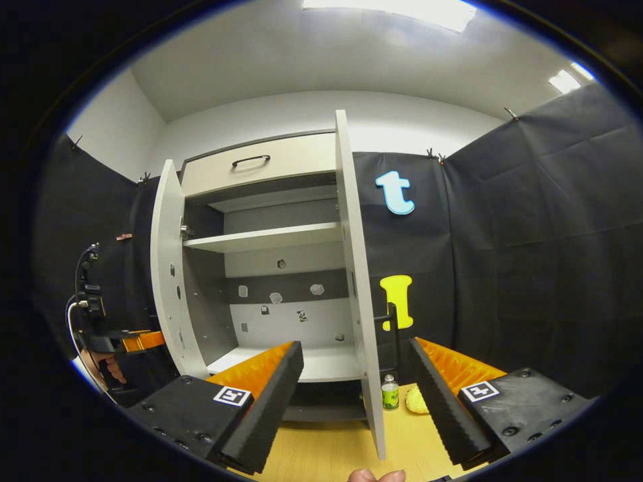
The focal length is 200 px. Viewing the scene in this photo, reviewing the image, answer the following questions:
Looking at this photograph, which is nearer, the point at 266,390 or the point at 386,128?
the point at 266,390

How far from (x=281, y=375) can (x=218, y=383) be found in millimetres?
42

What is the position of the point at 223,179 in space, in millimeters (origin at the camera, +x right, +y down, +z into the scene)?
(-263, -187, 456)

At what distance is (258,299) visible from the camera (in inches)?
24.80

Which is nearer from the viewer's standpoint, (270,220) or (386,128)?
(270,220)

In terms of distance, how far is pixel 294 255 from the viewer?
2.131 feet

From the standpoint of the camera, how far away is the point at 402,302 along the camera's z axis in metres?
0.813

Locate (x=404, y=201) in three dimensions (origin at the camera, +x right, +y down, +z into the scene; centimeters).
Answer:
(37.5, -21.2, 86.3)

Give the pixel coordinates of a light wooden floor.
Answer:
(323, 455)

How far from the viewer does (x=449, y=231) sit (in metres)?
0.841

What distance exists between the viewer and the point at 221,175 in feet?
1.503

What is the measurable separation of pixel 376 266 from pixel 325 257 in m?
0.303

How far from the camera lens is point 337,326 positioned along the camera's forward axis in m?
0.615

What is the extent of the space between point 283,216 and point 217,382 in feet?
2.031

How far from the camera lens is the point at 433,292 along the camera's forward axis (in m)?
0.811

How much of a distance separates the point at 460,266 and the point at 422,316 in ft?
1.080

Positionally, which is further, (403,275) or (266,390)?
(403,275)

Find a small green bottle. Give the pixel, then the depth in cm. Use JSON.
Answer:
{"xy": [390, 393], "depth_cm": 44.2}

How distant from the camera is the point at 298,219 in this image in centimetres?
66.0

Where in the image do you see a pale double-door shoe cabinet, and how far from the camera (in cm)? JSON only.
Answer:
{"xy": [256, 161], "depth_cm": 45.7}
